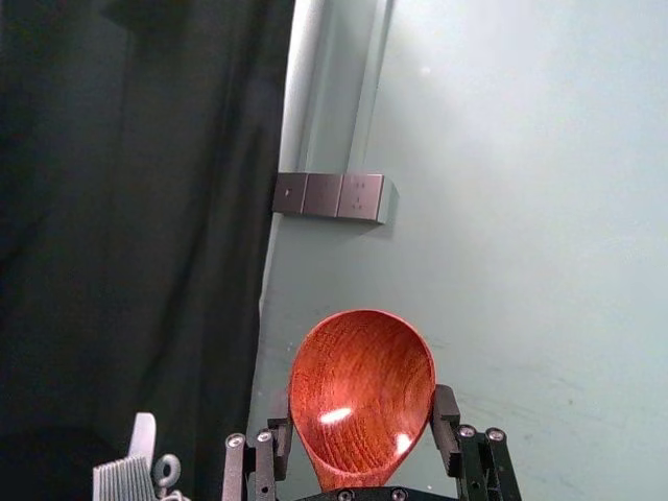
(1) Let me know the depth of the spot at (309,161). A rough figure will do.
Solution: That's 88 cm.
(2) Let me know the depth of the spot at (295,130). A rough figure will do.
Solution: That's 91 cm.
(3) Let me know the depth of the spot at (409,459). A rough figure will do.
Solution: That's 71 cm.
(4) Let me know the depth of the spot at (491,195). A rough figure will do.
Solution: That's 68 cm.
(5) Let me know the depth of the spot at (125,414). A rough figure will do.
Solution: That's 80 cm.
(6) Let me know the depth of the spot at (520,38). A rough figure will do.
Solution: That's 67 cm.
